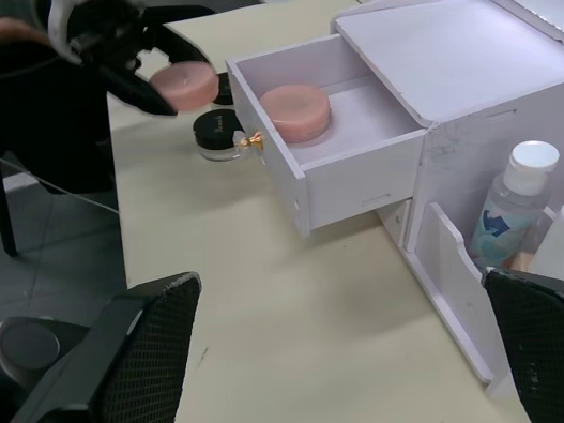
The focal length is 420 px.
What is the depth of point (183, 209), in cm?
36.7
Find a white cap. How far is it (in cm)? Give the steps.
Position in the image: (534, 160)
Opposite edges: (517, 192), (542, 142)
Apparent span = √((542 − 517)² + (192 − 142)²) = 56 px
Actual span ≈ 2.9 cm
Distance = focal length × actual span ÷ apparent span = 420 × 2.9 ÷ 56 = 21.8 cm
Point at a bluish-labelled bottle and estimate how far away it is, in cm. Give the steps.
Position in the image: (518, 197)
Opposite edges: (487, 266), (542, 142)
Apparent span = √((542 − 487)² + (266 − 142)²) = 136 px
Actual span ≈ 8.1 cm
Distance = focal length × actual span ÷ apparent span = 420 × 8.1 ÷ 136 = 25.0 cm
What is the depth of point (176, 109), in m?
0.328
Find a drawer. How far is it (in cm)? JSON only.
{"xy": [359, 168], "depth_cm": 23.6}
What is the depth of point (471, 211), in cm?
29.3
